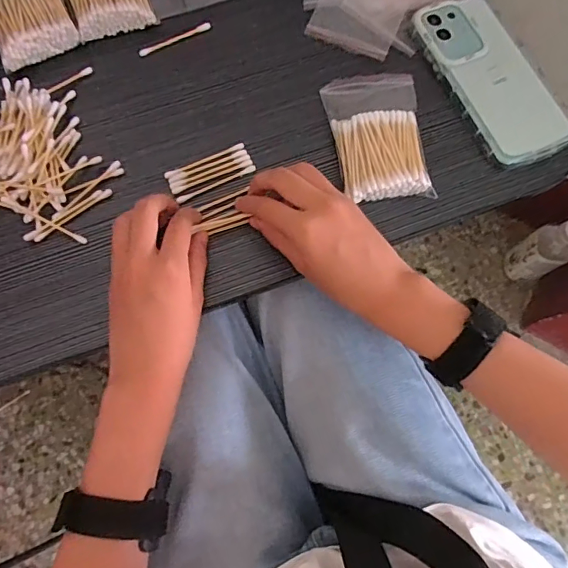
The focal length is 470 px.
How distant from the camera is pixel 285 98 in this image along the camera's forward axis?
41.8cm

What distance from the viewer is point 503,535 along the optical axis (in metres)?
0.356

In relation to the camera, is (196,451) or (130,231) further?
(196,451)

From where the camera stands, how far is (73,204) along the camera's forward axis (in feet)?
1.218

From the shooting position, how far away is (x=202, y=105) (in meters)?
0.413

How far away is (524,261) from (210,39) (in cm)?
65.9

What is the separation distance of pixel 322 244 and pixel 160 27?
10.52 inches

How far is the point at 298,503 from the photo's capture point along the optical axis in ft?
1.348

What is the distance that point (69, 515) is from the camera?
26.6cm

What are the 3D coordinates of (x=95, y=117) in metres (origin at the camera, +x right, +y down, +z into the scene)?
(-0.160, -0.141, 0.396)

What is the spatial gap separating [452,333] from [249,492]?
8.00 inches

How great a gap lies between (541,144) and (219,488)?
383mm

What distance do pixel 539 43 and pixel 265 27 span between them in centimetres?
40.9

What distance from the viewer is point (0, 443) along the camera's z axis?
78.1cm

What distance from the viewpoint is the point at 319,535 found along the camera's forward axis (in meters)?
0.380

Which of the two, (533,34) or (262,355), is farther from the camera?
(533,34)

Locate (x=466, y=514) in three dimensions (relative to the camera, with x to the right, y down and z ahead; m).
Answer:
(0.135, 0.172, 0.351)

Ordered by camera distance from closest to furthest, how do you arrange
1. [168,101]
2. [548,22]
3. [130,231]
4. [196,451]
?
[130,231], [196,451], [168,101], [548,22]

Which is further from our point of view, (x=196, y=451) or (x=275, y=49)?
(x=275, y=49)

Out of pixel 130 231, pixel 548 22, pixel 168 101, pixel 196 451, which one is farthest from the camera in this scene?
pixel 548 22

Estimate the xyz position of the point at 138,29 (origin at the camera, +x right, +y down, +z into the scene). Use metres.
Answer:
(-0.132, -0.229, 0.423)

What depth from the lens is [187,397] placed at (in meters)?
0.372

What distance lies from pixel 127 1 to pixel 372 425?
414 millimetres
